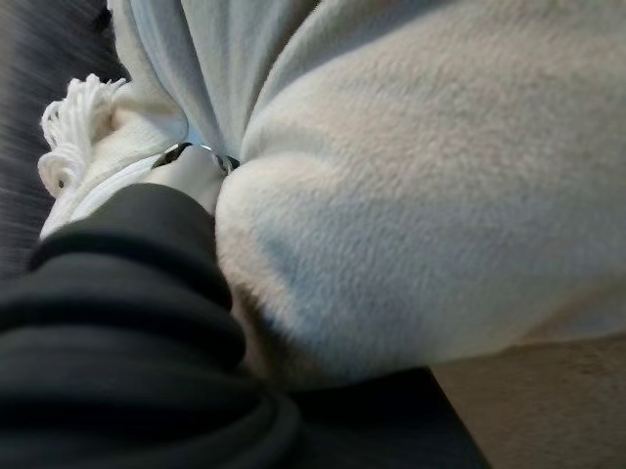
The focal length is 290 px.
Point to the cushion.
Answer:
(421, 194)

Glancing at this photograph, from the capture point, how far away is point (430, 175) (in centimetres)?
5.2
